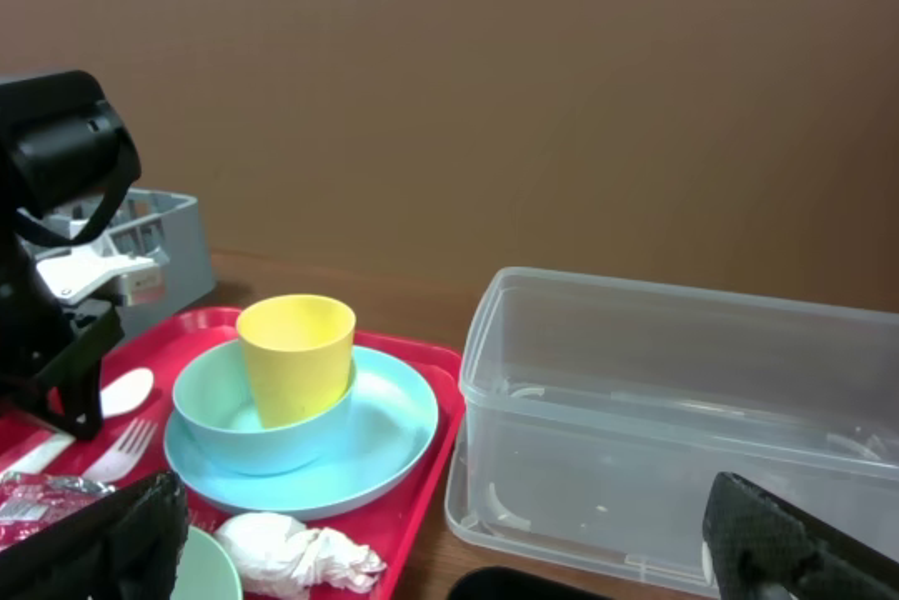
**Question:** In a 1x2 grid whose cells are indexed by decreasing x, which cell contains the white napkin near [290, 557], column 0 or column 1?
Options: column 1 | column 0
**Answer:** column 1

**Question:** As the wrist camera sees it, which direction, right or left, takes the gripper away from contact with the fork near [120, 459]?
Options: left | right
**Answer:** right

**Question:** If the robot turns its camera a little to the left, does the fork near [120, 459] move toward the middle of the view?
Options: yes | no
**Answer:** yes

